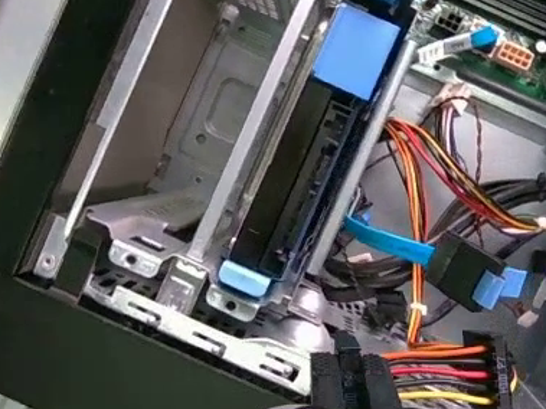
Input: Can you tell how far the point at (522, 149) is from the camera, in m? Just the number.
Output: 0.324
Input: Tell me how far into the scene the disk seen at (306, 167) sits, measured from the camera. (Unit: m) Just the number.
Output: 0.190
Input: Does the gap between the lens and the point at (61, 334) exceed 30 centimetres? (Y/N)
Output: N
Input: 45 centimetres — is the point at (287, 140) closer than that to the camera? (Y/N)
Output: Y
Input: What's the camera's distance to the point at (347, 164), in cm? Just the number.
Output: 19.5
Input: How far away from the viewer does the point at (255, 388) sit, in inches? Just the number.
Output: 7.0
